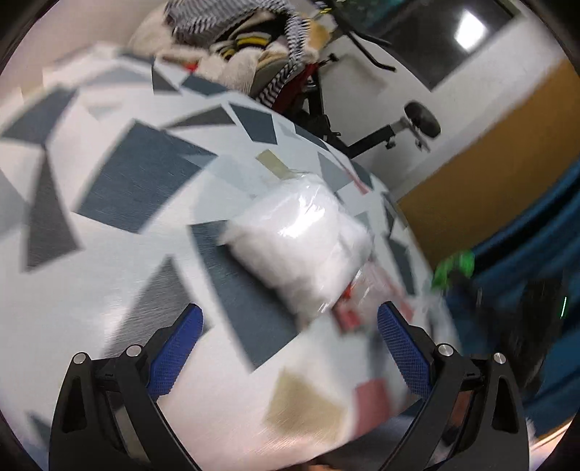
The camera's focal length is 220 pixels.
How much jaw opening does the white plastic bag located at 301,243 require? A rough figure will do. Reply in plain English.
Answer:
Roughly 4 in.
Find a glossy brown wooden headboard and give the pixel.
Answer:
I'd need a view that shows the glossy brown wooden headboard, and this one doesn't.
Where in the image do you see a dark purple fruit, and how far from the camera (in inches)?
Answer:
I don't see the dark purple fruit anywhere in the frame.
